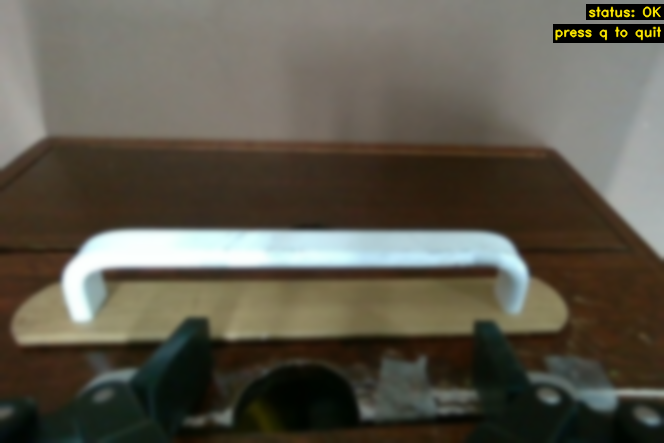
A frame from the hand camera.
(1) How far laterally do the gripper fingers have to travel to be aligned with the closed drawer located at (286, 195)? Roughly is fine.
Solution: 4cm left
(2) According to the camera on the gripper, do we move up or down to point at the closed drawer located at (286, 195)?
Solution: Up
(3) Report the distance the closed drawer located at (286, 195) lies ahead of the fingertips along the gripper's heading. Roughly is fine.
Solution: Roughly 9cm
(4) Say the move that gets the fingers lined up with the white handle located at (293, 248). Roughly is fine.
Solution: 2cm left and 4cm up
